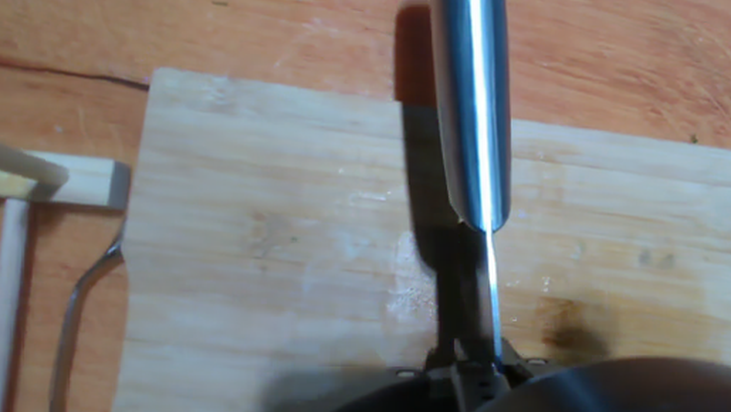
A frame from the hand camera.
> What's the distance from my viewpoint to the spot at (243, 84)?
10.5 in.
> Quick check: how far is the spot at (243, 84) from the spot at (332, 402)?
6.9 in.
> How far does the camera sit from the spot at (332, 402)?
4.8 in.
